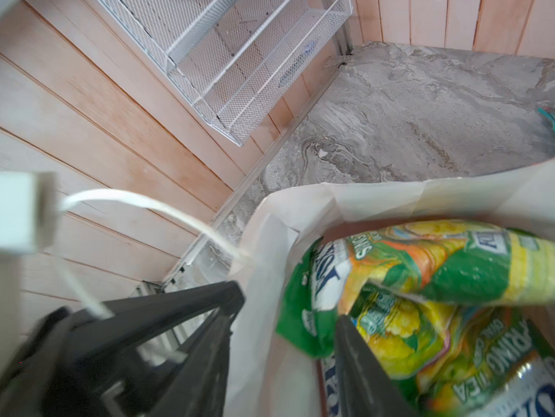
lateral correction for the paper bag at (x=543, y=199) - Right
fingertip plane to the paper bag - 2.2 inches
Wrist-cam up/down from the gripper axis toward the paper bag - Up
